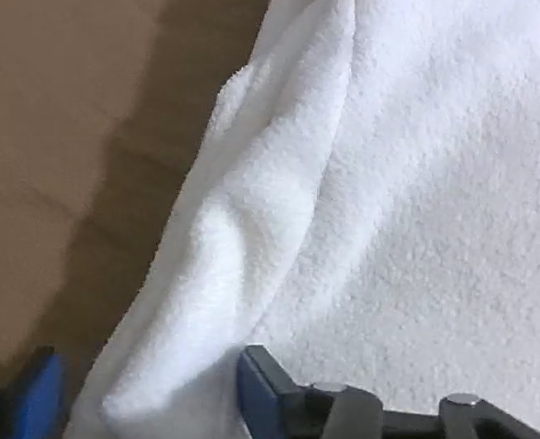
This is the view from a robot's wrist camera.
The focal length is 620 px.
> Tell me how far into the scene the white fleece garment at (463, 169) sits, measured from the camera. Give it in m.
Around 0.17 m.
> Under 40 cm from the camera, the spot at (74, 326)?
Yep
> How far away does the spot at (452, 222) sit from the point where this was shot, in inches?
It's about 6 in away.
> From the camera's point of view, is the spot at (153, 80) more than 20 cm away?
Yep
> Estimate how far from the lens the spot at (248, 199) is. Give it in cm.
Estimated at 15 cm.
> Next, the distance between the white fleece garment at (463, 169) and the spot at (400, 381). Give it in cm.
Roughly 6 cm.
